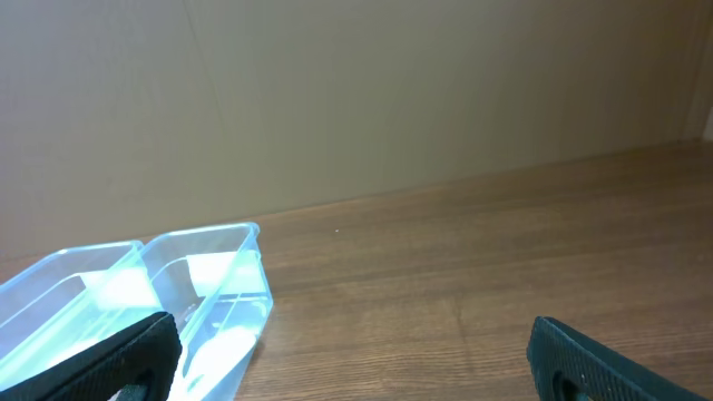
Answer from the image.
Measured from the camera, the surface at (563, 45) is 0.525 m away.
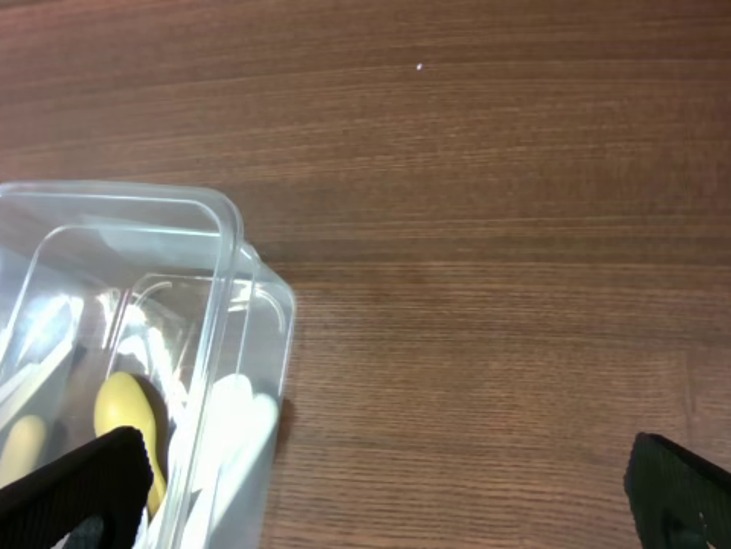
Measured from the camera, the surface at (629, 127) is 0.268 m away.
